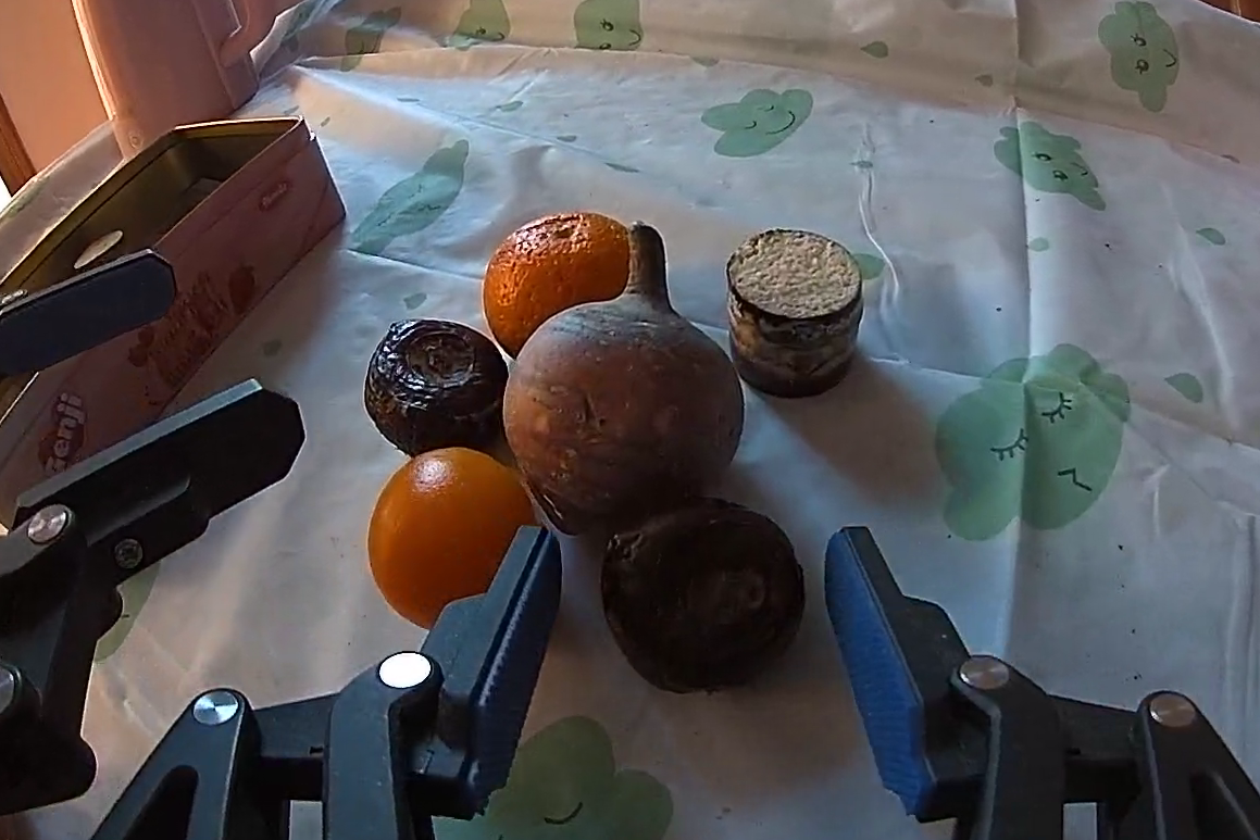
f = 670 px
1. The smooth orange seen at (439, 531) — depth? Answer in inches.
4.5 inches
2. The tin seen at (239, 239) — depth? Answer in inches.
8.1 inches
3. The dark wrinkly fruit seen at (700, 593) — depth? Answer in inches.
4.4 inches
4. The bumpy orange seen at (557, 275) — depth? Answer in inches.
6.3 inches
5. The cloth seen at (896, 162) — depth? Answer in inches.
9.3 inches
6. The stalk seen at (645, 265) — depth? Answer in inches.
5.5 inches
